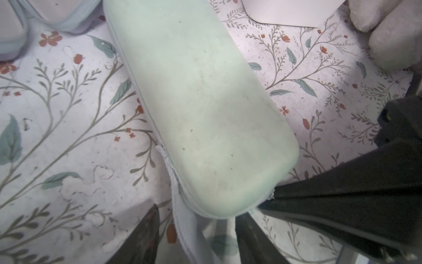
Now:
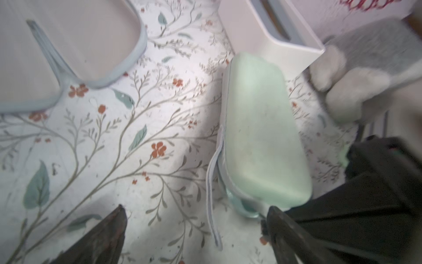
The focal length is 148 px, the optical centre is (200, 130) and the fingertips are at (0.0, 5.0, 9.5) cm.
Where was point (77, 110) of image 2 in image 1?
[50, 61]
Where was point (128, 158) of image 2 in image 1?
[109, 112]
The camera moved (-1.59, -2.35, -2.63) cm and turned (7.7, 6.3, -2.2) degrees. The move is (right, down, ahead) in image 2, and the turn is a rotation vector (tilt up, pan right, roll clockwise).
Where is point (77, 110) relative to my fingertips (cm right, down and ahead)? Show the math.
In image 1: (50, 61)
Lens distortion: small
With the camera's turn undone = (50, 61) rotated by (-7.7, -6.3, 2.2) degrees = (26, 71)
Shift in x = 26 − 77 = -51 px
Pixels from centre = 26 − 200 = -174 px
Depth = (focal length × move right − pixels from centre × move ahead) ÷ shift = (148 × (-1.59) − (-174) × (-2.63)) ÷ (-51) = (-235.32 − 457.62) ÷ (-51) = -692.94 ÷ (-51) = 13.6 cm
Right of the camera = (x − centre x) × depth ÷ focal length = (77 − 200) × 13.6 ÷ 148 = -11.3 cm
Down from the camera = (y − centre y) × depth ÷ focal length = (110 − 130) × 13.6 ÷ 148 = -1.8 cm
From the fingertips = (right, down, depth) − fingertips = (-11.3, -1.8, 13.6) − (0.0, 5.0, 9.5) = (-11.3, -6.8, 4.1) cm
Between the fingers? no
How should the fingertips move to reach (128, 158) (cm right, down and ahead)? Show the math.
In image 1: (109, 112)
Lens distortion: small
With the camera's turn undone = (109, 112) rotated by (-7.7, -6.3, 2.2) degrees = (86, 127)
Shift in x = 86 − 128 = -42 px
Pixels from centre = 86 − 200 = -114 px
Depth = (focal length × move right − pixels from centre × move ahead) ÷ shift = (148 × (-1.59) − (-114) × (-2.63)) ÷ (-42) = (-235.32 − 299.82) ÷ (-42) = -535.14 ÷ (-42) = 12.7 cm
Right of the camera ≈ -6.2 cm
Down from the camera ≈ 2.2 cm
From the fingertips = (right, down, depth) − fingertips = (-6.2, 2.2, 12.7) − (0.0, 5.0, 9.5) = (-6.2, -2.8, 3.2) cm
Between the fingers? no
